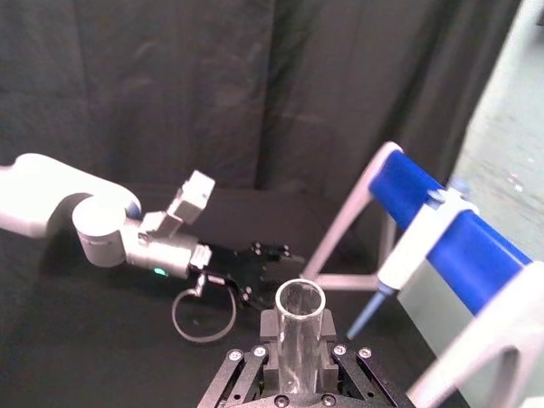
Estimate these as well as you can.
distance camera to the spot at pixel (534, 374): 26.8 in
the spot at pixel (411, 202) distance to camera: 17.5 in
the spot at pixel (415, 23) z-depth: 29.4 in
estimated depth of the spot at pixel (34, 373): 16.2 in
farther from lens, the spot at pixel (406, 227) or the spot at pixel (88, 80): the spot at pixel (88, 80)
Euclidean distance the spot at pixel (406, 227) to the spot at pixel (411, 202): 1.3 in
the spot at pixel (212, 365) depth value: 18.2 in
